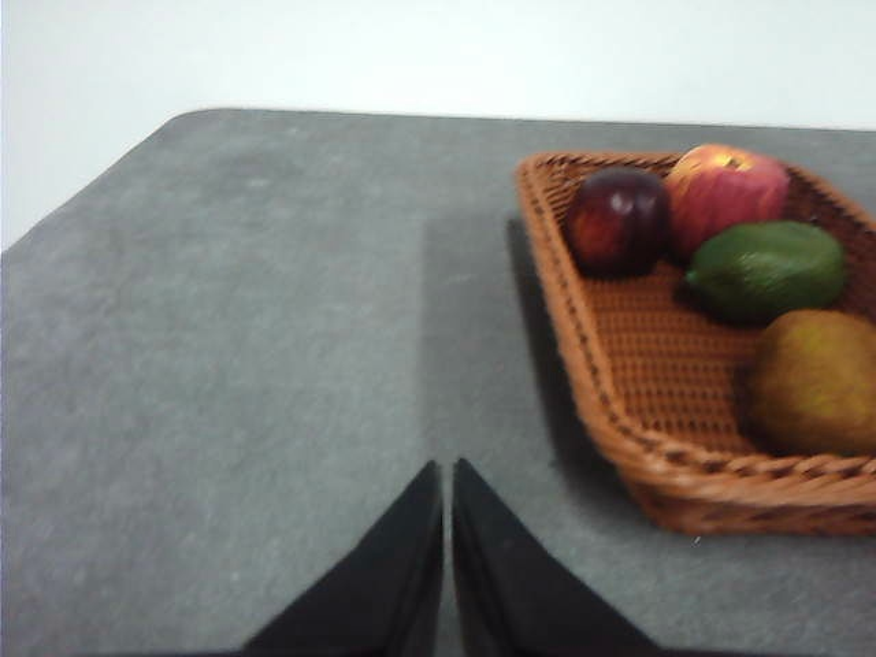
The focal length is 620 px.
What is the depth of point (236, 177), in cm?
52.8
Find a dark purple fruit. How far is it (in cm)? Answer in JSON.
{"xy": [619, 219], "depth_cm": 35.4}
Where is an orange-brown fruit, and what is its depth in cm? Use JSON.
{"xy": [819, 381], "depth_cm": 24.2}
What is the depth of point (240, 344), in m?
0.33
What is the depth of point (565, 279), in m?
0.28
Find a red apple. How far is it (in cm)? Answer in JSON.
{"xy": [723, 197], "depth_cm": 35.5}
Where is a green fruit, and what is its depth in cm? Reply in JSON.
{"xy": [765, 270], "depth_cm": 31.7}
